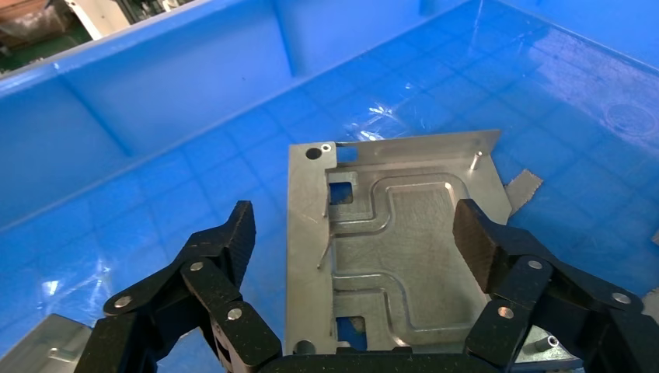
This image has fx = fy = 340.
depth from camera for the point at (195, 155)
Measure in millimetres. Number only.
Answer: 299
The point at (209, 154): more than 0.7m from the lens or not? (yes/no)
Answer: no
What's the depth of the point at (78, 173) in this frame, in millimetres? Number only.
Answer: 277
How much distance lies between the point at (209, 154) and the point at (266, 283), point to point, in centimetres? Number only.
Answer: 13.4
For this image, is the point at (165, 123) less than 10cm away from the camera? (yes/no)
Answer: no
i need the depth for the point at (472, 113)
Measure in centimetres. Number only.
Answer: 29.5
